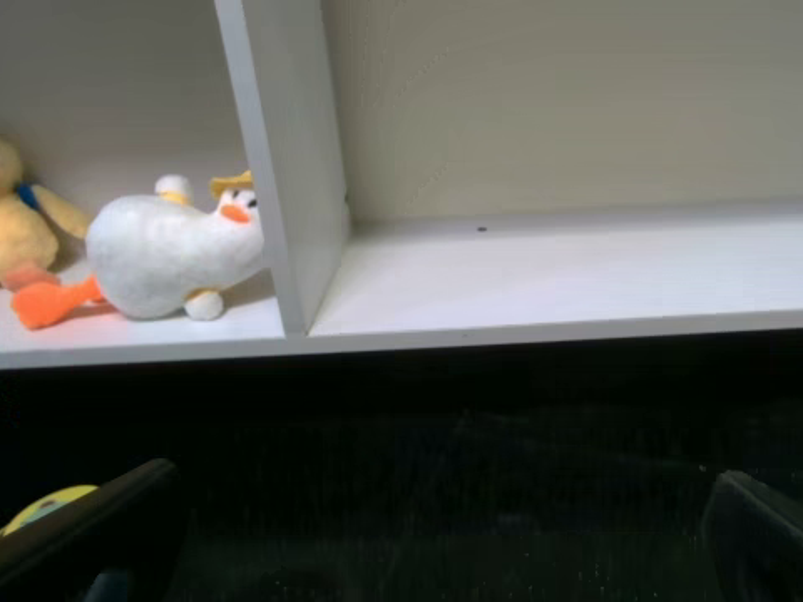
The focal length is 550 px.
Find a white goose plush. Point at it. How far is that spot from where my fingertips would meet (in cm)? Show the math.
Where the fingertips would meet: at (447, 474), depth: about 9.9 cm
White goose plush: at (171, 253), depth: about 31.7 cm
Forward = object depth - fingertip depth = 31.7 - 9.9 = 21.8 cm
Right of the fingertips: about -15.9 cm
Down from the fingertips: about -6.1 cm
Straight-line distance = sqrt(forward^2 + right^2 + down^2) = sqrt(21.8^2 + (-15.9)^2 + (-6.1)^2) = 27.7 cm
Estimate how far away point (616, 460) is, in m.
0.333
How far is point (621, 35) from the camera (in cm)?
42.3
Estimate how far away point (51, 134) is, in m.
0.431
